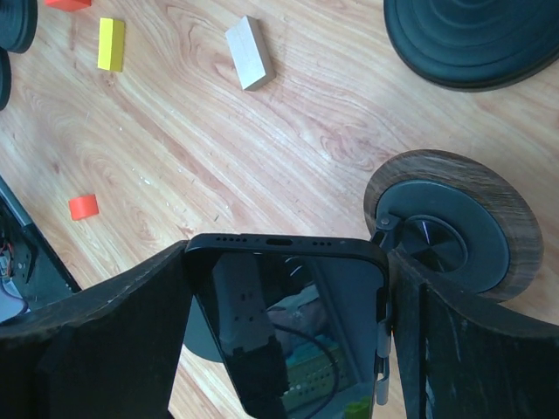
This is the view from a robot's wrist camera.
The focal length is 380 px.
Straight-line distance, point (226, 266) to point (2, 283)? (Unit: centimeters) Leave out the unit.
70.7

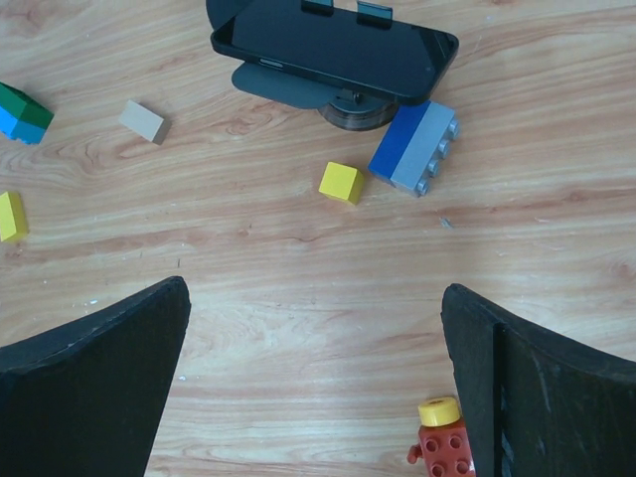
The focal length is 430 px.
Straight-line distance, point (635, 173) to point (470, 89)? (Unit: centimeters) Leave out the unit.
12.9

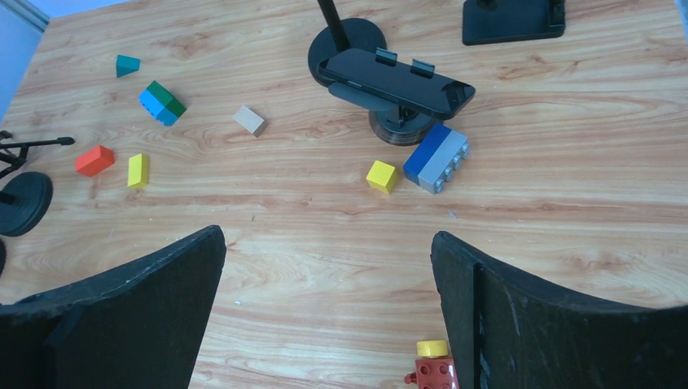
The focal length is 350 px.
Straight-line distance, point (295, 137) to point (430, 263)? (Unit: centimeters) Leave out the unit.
23.8

